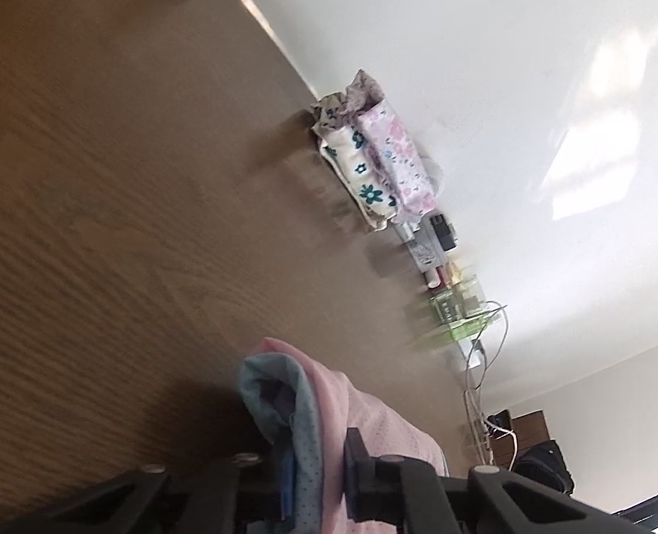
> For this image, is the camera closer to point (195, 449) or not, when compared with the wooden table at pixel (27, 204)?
no
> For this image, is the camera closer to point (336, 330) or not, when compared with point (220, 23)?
yes
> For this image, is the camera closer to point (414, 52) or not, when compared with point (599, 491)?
yes
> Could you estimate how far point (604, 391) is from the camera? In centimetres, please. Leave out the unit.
150.3
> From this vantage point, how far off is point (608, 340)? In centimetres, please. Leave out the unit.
139.4
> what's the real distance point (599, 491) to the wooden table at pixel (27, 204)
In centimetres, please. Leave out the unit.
187.1
